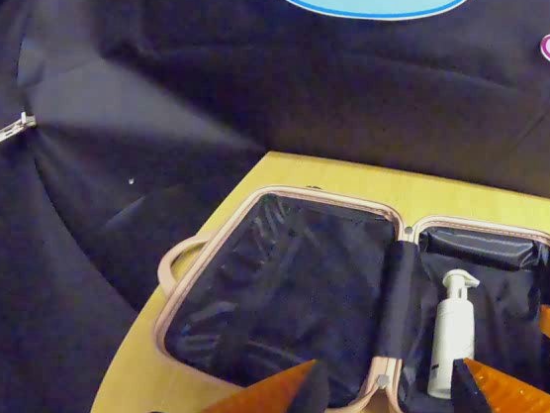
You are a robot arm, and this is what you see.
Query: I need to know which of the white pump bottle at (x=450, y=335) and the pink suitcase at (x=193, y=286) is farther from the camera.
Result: The farther one is the pink suitcase.
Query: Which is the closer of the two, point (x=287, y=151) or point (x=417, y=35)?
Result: The closer one is point (x=417, y=35).
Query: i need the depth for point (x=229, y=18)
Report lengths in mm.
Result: 409 mm, roughly.
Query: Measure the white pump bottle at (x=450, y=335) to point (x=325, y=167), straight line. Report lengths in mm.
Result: I get 428 mm.
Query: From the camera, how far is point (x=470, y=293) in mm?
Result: The depth is 356 mm.
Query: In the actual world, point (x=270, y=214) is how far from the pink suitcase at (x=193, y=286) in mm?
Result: About 182 mm apart.
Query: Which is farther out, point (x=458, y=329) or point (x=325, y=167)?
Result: point (x=325, y=167)
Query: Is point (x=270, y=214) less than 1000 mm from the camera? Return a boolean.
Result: true
